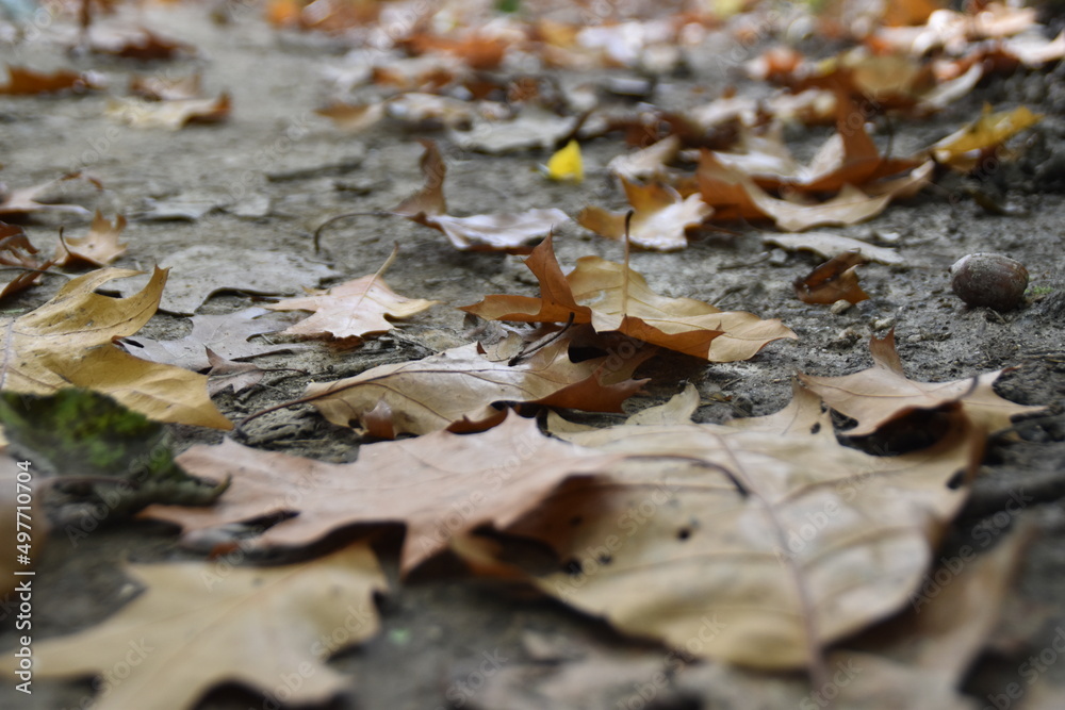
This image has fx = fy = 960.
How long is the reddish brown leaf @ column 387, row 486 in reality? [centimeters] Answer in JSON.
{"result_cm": 12.2}

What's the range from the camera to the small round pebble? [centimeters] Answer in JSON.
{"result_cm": 34.4}

